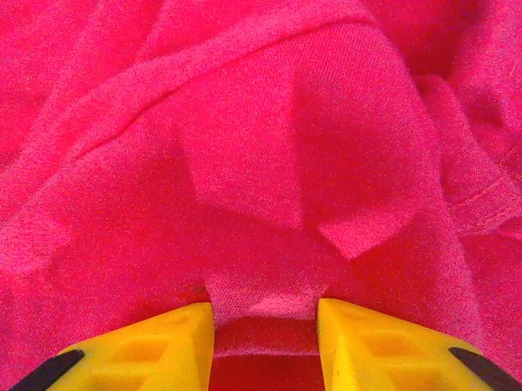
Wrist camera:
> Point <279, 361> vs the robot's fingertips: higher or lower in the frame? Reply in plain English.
Point <279, 361> is lower in the frame.
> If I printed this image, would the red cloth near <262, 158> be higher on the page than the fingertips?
Yes.
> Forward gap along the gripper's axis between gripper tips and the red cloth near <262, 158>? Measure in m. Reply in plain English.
The approach depth from the fingertips to the red cloth near <262, 158> is about 0.008 meters.
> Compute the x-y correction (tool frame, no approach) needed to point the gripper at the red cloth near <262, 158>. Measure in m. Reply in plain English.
The horizontal and vertical correction to target the red cloth near <262, 158> is 0.001 meters left and 0.046 meters up.
